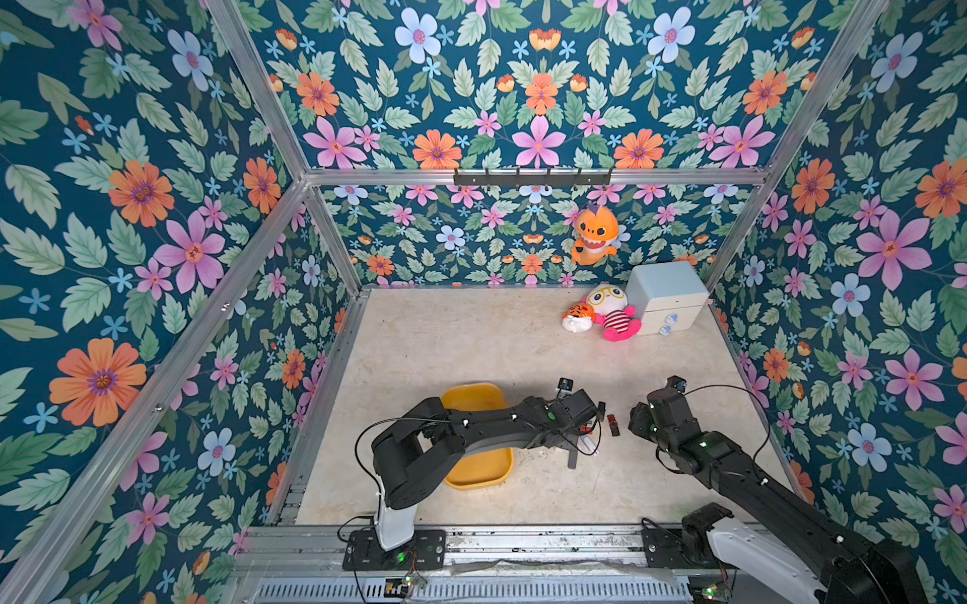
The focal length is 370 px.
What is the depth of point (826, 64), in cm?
76.5
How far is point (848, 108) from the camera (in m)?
0.753
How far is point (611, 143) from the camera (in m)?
0.902
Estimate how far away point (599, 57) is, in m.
0.760
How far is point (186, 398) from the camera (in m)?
0.646
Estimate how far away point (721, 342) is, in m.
1.101
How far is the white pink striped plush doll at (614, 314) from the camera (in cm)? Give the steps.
Edges: (598, 285), (629, 342)
Real size ≈ 19.3 cm
Apparent size = sqrt((629 - 598)^2 + (342 - 285)^2) = 65 px
Depth = focal length * real size / apparent size = 370 * 19.3 / 65 = 109.9 cm
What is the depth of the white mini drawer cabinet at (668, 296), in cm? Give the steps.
Edges: (658, 262), (679, 331)
Real size ≈ 21.1 cm
Apparent size = sqrt((679 - 658)^2 + (331 - 262)^2) = 72 px
Depth = focal length * real size / apparent size = 370 * 21.1 / 72 = 108.4 cm
